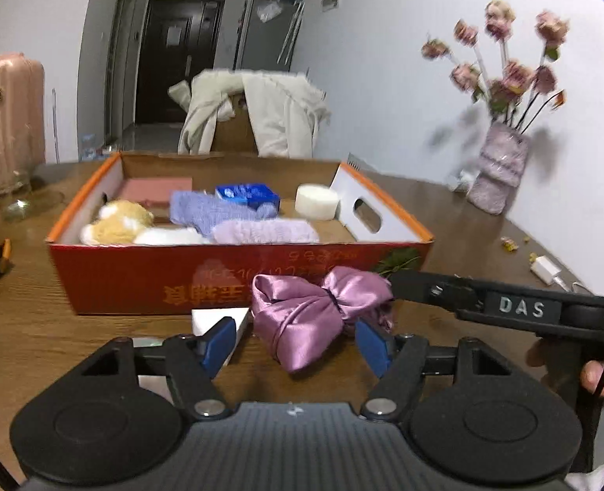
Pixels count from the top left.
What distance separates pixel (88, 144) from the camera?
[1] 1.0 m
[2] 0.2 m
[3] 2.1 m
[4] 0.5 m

3

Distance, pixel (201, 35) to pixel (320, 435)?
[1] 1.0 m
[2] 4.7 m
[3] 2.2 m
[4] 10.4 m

2

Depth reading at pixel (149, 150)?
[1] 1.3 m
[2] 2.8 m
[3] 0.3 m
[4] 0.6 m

2

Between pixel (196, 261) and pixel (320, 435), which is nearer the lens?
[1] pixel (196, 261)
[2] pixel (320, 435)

2

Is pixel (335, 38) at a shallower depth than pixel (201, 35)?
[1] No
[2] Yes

2

